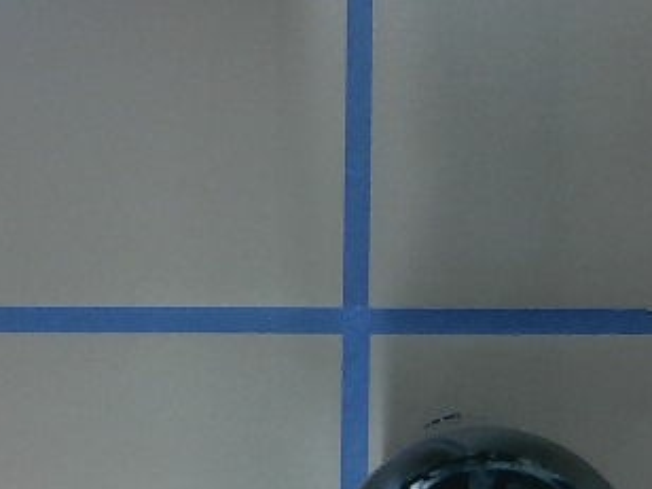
Give me the range from the camera to pixel (506, 439). 210 mm.
What's the distance from my viewpoint to pixel (53, 28)? 397 mm.
How far back from the lens is pixel (9, 106)? 395 mm.
Compute the depth of pixel (487, 299) in camera coordinates. 364 mm.
Please report the distance between the lens and pixel (56, 210). 387 mm.
How far from the camera would you say pixel (471, 288) is? 365 mm.
Would pixel (320, 45) be more than 530 mm from the camera in this shot? (yes/no) No.
